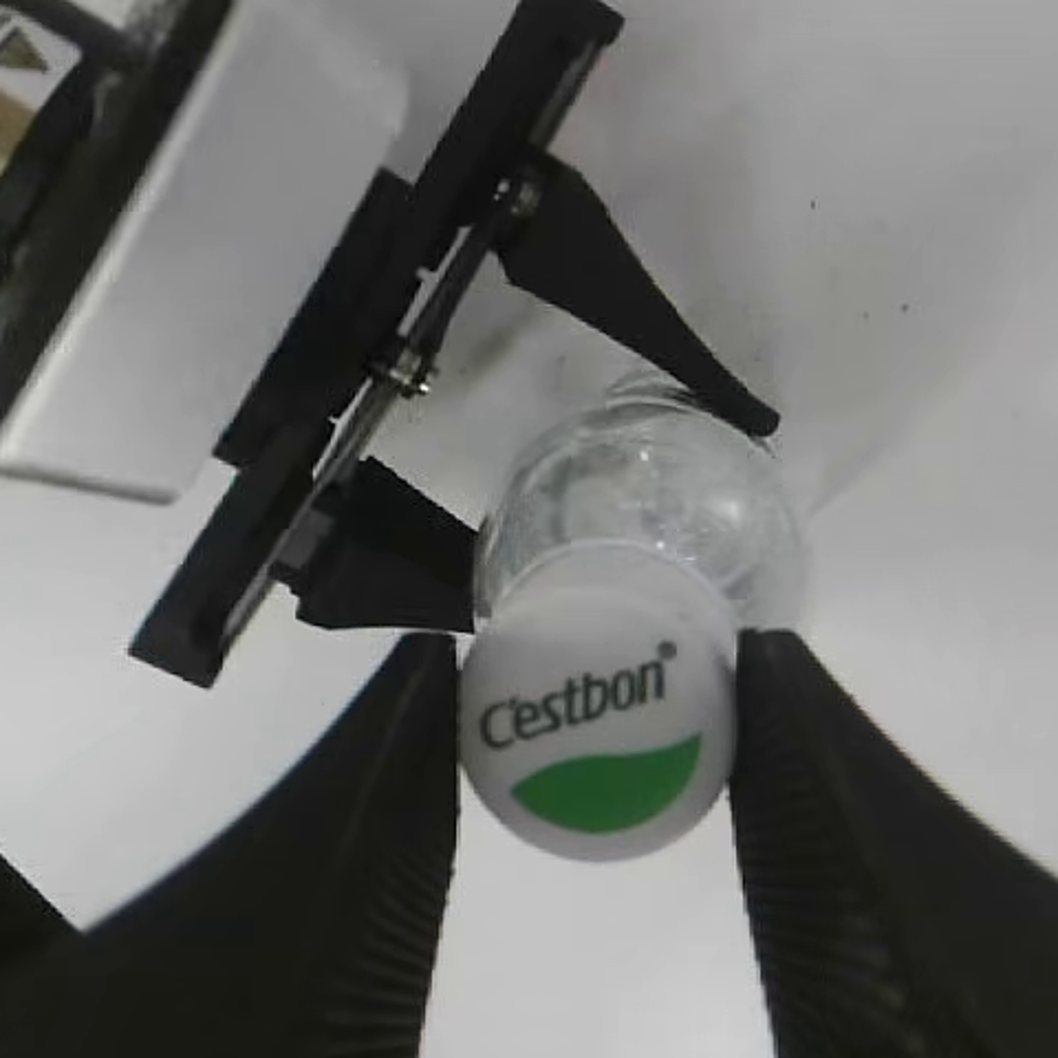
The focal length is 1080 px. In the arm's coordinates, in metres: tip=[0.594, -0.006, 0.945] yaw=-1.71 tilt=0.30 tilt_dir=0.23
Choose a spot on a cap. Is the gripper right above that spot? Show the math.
Cap: pixel (596, 735)
Where the gripper would land: (601, 715)
Offset right in the picture: about 0.001 m
Offset up in the picture: about 0.001 m
Picture right, in the arm's axes = (cos(yaw), sin(yaw)) = (cos(-1.71), sin(-1.71)) = (-0.139, -0.990)
Picture up, in the arm's axes = (-sin(yaw), cos(yaw)) = (0.990, -0.139)
Move = offset right * picture right + offset up * picture up = 0.001 * (-0.139, -0.990) + 0.001 * (0.990, -0.139) = (0.001, -0.001) m
Target = tip + move = (0.594, -0.006) + (0.001, -0.001) = (0.595, -0.007) m
Length of the move = sqrt(0.001^2 + (-0.001)^2) = 0.001 m
Lined up (within 0.02 m)? 0.001 < 0.02, so yes
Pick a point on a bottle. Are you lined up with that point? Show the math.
Bottle: pixel (662, 497)
Where the gripper would land: (601, 715)
Offset right in the picture: about 0.006 m
Offset up in the picture: about 0.021 m
Picture right, in the arm's axes = (cos(yaw), sin(yaw)) = (cos(-1.71), sin(-1.71)) = (-0.139, -0.990)
Picture up, in the arm's axes = (-sin(yaw), cos(yaw)) = (0.990, -0.139)
Move = offset right * picture right + offset up * picture up = 0.006 * (-0.139, -0.990) + 0.021 * (0.990, -0.139) = (0.020, -0.009) m
Target = tip + move = (0.594, -0.006) + (0.020, -0.009) = (0.614, -0.015) m
Length of the move = sqrt(0.020^2 + (-0.009)^2) = 0.022 m
Lined up (within 0.02 m)? 0.022 >= 0.02, so no
